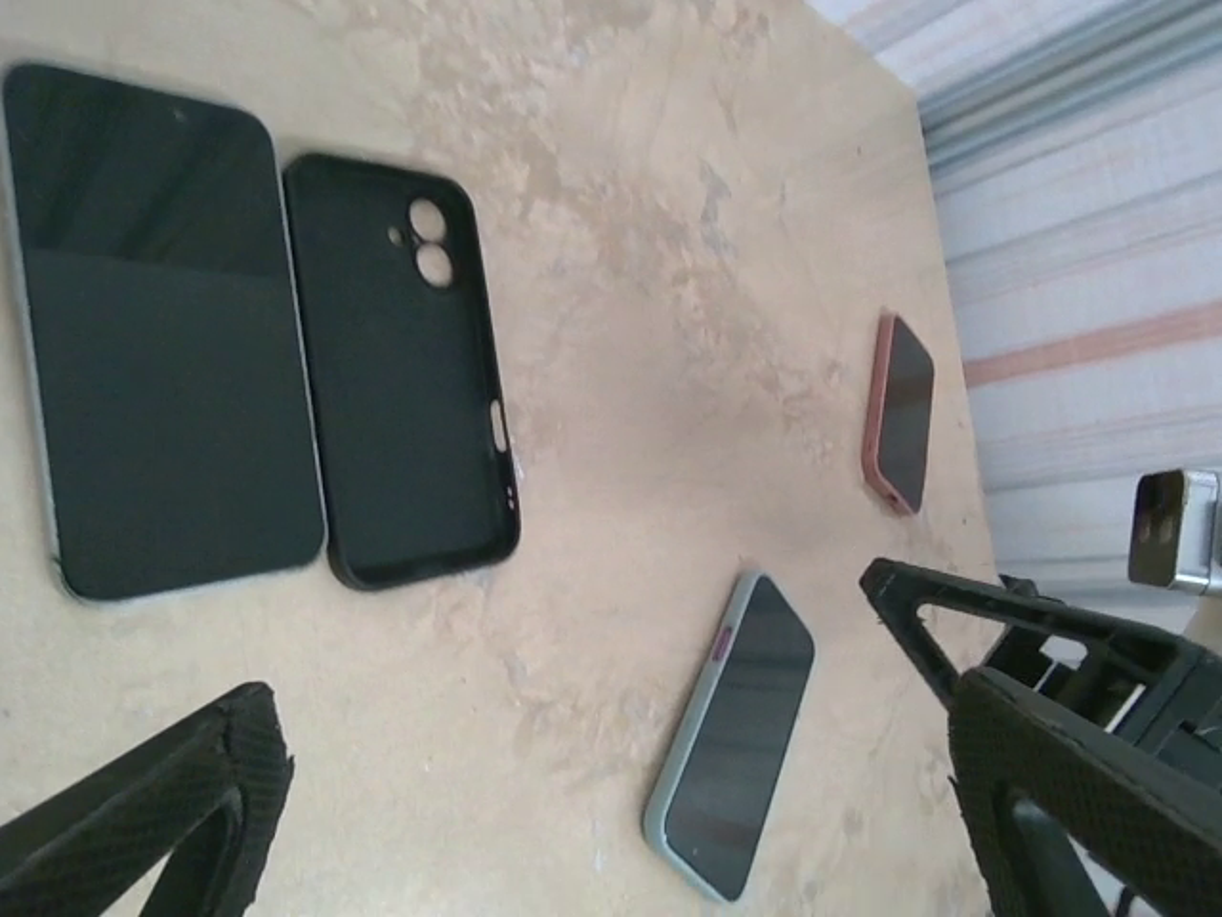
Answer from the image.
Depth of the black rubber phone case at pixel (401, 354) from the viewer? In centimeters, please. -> I'd say 26.8 centimeters.
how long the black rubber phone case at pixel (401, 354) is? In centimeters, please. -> Around 15.1 centimeters long.
